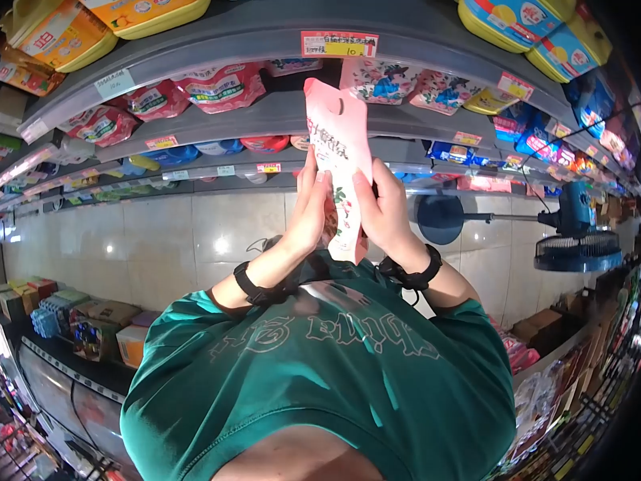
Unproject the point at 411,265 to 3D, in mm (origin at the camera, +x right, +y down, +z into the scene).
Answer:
(125, 34, 321)

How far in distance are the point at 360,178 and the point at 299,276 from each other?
279 mm

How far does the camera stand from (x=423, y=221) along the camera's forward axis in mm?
1459

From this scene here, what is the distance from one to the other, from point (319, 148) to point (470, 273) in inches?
65.82

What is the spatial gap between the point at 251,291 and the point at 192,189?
112.4 centimetres

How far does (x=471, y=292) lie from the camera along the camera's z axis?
1.129 feet

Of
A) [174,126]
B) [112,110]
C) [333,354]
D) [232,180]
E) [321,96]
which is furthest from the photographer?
[232,180]

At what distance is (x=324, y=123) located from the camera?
294 millimetres

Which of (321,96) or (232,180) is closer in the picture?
(321,96)

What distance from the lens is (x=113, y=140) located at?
438mm

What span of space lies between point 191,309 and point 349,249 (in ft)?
0.857

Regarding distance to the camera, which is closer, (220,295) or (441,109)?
(220,295)

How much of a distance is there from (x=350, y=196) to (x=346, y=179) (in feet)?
0.075

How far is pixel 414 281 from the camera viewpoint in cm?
35.0

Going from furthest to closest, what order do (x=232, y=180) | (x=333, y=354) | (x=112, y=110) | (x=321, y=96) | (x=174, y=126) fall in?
(x=232, y=180)
(x=174, y=126)
(x=112, y=110)
(x=321, y=96)
(x=333, y=354)

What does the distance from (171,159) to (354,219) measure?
0.834m

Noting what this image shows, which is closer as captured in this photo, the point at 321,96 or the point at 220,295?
the point at 321,96

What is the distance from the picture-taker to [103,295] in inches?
56.71

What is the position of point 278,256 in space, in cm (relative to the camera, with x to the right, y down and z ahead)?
(-5.8, 2.2, 33.9)

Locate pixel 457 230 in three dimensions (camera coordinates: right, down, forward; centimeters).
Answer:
(92.9, -5.7, 149.0)

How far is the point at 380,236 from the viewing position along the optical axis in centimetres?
30.7

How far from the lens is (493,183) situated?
128.1 centimetres

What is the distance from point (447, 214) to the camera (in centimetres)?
146.7
